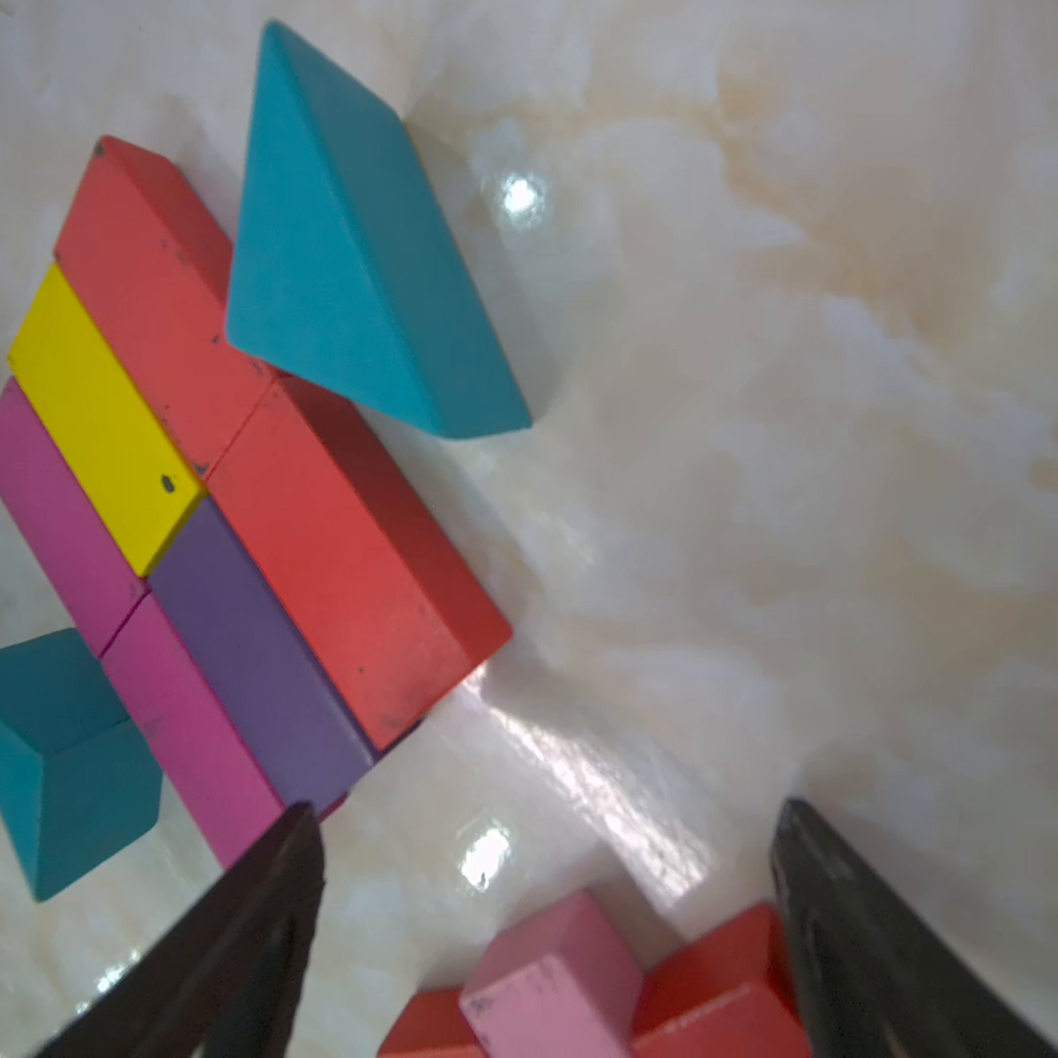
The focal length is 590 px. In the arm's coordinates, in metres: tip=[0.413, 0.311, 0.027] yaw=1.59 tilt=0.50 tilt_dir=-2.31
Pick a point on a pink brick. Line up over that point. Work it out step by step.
Pink brick: pixel (554, 972)
Spot straight below the gripper: (581, 788)
Error right in the picture ≈ 0.001 m
Error up in the picture ≈ -0.024 m
Picture right, in the arm's axes = (cos(yaw), sin(yaw)) = (cos(1.59), sin(1.59)) = (-0.019, 1.000)
Picture up, in the arm's axes = (-sin(yaw), cos(yaw)) = (-1.000, -0.019)
Move = error right × picture right + error up × picture up = 0.001 × (-0.019, 1.000) + (-0.024) × (-1.000, -0.019) = (0.024, 0.001) m
New position = tip + move = (0.413, 0.311) + (0.024, 0.001) = (0.437, 0.312) m
Distance to move = √(0.024² + 0.001²) = 0.024 m
Lined up before the move (within 0.02 m)? 0.024 ≥ 0.02, so no
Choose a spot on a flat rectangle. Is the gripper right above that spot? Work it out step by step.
Flat rectangle: pixel (232, 548)
Spot straight below the gripper: (581, 788)
Error right in the picture ≈ -0.067 m
Error up in the picture ≈ 0.040 m
Picture right, in the arm's axes = (cos(yaw), sin(yaw)) = (cos(1.59), sin(1.59)) = (-0.019, 1.000)
Picture up, in the arm's axes = (-sin(yaw), cos(yaw)) = (-1.000, -0.019)
Move = error right × picture right + error up × picture up = -0.067 × (-0.019, 1.000) + 0.040 × (-1.000, -0.019) = (-0.039, -0.068) m
New position = tip + move = (0.413, 0.311) + (-0.039, -0.068) = (0.374, 0.243) m
Distance to move = √((-0.039)² + (-0.068)²) = 0.078 m
Lined up (within 0.02 m)? 0.078 ≥ 0.02, so no
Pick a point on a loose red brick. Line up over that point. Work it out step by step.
Loose red brick: pixel (717, 998)
Spot straight below the gripper: (581, 788)
Error right in the picture ≈ 0.027 m
Error up in the picture ≈ -0.020 m
Picture right, in the arm's axes = (cos(yaw), sin(yaw)) = (cos(1.59), sin(1.59)) = (-0.019, 1.000)
Picture up, in the arm's axes = (-sin(yaw), cos(yaw)) = (-1.000, -0.019)
Move = error right × picture right + error up × picture up = 0.027 × (-0.019, 1.000) + (-0.020) × (-1.000, -0.019) = (0.019, 0.027) m
New position = tip + move = (0.413, 0.311) + (0.019, 0.027) = (0.432, 0.338) m
Distance to move = √(0.019² + 0.027²) = 0.033 m
Lined up before the move (within 0.02 m)? 0.033 ≥ 0.02, so no
